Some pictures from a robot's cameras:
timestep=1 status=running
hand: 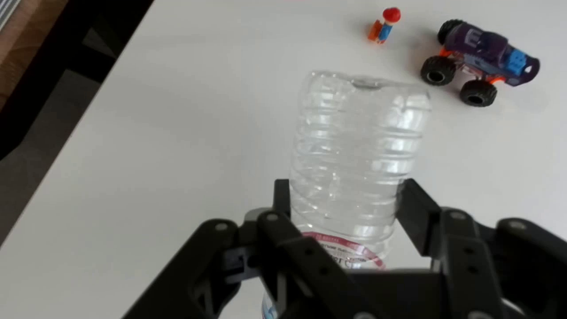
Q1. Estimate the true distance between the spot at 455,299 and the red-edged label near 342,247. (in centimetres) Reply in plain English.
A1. It comes to 8.0 centimeters.

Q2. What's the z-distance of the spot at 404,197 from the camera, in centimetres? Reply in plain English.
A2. Depth: 15.5 centimeters.

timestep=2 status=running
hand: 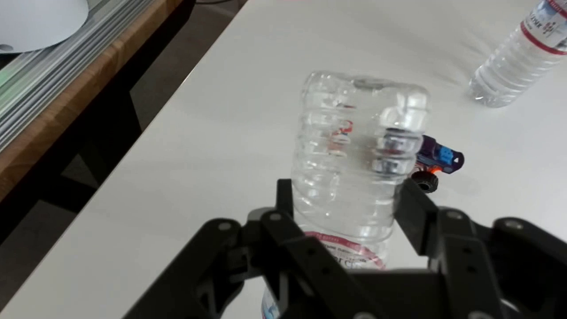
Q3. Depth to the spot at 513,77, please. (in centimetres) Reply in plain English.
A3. Close to 41.0 centimeters.

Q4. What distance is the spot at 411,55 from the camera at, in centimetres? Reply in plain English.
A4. Somewhere near 47.6 centimeters.

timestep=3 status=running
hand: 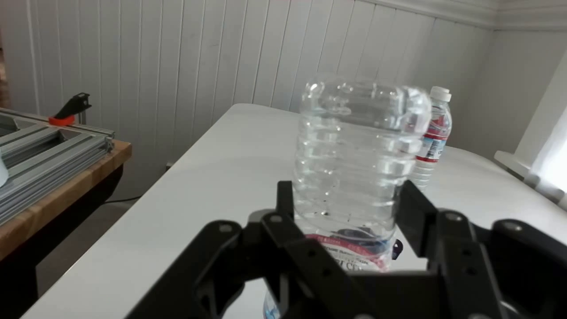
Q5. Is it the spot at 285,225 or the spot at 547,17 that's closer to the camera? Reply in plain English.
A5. The spot at 285,225, by the look of it.

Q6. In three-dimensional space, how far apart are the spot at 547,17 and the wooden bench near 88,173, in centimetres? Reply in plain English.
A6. Approximately 132.8 centimeters.

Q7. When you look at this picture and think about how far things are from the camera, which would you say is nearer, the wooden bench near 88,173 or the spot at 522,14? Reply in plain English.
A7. It's the wooden bench near 88,173.

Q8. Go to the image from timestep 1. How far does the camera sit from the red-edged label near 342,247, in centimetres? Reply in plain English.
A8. 15.3 centimeters from the camera.

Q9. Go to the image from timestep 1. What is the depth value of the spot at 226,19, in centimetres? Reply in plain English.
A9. The spot at 226,19 sits about 28.6 centimeters away.

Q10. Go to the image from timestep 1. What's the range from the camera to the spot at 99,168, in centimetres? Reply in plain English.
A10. The spot at 99,168 sits about 25.5 centimeters away.

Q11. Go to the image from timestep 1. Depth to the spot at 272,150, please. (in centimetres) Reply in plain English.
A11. Close to 26.9 centimeters.

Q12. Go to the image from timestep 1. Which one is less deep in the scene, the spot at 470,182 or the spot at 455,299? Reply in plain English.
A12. The spot at 455,299 is closest.

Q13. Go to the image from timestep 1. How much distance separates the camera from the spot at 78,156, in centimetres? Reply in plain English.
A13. Close to 25.6 centimeters.

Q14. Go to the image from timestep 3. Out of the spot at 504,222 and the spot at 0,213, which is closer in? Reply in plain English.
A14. I'd say the spot at 504,222.

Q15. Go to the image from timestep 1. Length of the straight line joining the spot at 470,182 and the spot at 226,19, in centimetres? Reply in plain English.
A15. ~25.5 centimeters

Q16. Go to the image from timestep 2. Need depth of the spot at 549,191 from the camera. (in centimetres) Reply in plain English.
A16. Looks like 38.7 centimeters.

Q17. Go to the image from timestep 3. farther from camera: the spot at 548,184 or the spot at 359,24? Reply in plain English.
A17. It would be the spot at 359,24.

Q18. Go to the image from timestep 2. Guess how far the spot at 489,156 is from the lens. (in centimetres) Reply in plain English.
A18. 39.9 centimeters or so.

